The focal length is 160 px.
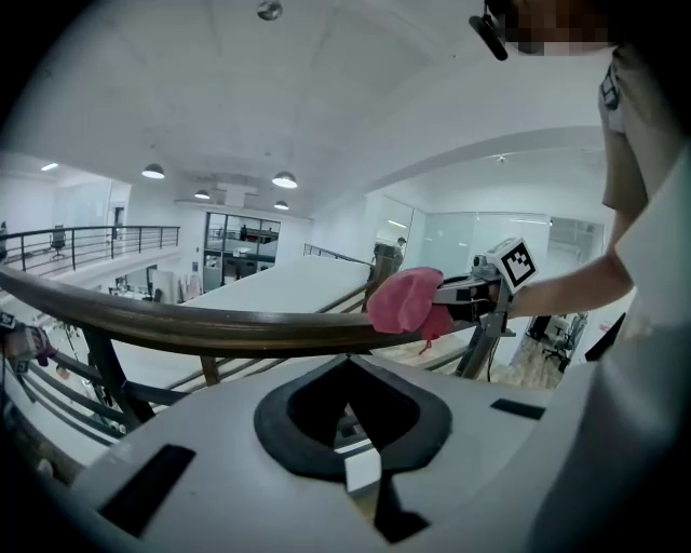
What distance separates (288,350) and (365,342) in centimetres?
16.0

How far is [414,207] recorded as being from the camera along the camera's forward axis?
3636 millimetres

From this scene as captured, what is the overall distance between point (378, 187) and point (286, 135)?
2.90 m

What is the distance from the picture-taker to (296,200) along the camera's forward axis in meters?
6.45

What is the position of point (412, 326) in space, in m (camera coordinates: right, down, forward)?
(0.095, 0.076, 0.226)

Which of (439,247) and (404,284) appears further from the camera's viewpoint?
(439,247)

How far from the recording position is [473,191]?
2.64 meters

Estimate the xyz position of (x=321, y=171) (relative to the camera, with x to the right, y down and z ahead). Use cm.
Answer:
(-87.8, -335.1, 472.4)

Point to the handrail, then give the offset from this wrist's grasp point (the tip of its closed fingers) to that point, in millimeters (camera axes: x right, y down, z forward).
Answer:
(216,323), offset (-230, 28, 116)

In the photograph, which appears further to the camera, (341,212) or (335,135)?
(341,212)

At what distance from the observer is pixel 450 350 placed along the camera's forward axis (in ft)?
7.32

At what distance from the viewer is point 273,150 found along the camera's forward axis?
12.276 ft

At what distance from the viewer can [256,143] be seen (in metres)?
3.35

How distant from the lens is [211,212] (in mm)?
6012

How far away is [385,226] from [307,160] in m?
3.16

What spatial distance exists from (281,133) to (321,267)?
12.298ft

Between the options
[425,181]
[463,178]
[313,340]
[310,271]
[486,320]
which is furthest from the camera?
[425,181]

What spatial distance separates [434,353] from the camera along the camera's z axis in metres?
2.10

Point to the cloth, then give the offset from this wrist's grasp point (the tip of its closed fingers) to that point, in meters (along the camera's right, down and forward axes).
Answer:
[406,304], offset (0.078, -0.010, 0.124)
